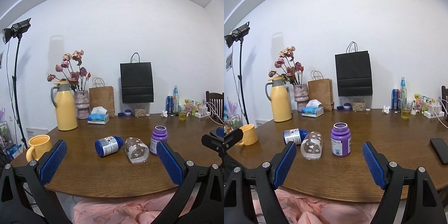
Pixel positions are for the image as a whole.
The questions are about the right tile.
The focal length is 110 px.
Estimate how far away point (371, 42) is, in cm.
71.1
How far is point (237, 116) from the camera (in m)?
1.419
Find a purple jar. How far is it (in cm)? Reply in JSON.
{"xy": [340, 142], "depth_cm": 31.2}
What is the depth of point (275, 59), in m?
0.992
